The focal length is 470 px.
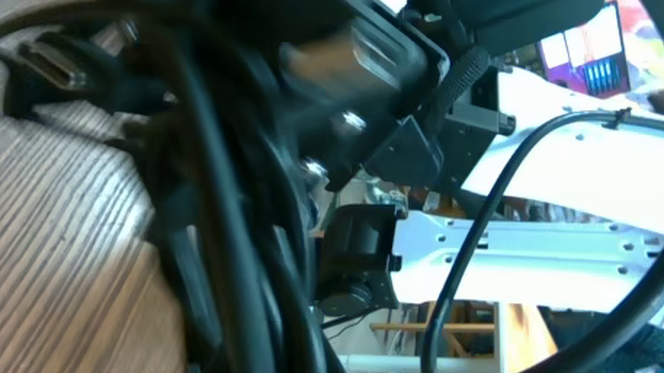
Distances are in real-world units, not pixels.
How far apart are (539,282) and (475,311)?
2474 mm

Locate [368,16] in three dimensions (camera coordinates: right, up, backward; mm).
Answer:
(10, 48, -131)

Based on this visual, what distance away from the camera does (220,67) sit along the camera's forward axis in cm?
9.9

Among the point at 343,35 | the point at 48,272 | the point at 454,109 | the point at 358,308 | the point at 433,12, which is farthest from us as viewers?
the point at 358,308

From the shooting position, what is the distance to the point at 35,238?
0.30m

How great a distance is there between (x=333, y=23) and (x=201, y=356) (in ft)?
1.15

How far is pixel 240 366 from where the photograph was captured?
65mm

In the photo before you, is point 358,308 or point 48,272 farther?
point 358,308

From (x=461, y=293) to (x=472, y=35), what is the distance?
223 millimetres

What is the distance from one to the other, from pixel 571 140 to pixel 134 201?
0.31 metres

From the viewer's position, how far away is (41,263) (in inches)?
11.74

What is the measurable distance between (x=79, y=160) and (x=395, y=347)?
2.62 meters

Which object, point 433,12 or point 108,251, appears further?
point 108,251

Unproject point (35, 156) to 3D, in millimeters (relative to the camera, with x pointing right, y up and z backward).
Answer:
(-204, 21, -302)

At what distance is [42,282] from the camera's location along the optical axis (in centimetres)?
29.8

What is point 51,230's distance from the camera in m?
0.31

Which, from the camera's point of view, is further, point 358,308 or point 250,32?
point 358,308

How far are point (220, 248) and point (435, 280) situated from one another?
0.32m

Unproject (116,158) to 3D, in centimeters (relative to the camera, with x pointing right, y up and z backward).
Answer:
(-17.2, 2.2, -36.0)

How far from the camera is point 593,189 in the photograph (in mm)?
268

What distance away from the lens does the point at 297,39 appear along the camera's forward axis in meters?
0.14

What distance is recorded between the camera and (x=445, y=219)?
1.254ft

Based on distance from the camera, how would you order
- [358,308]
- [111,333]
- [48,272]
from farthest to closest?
1. [358,308]
2. [111,333]
3. [48,272]
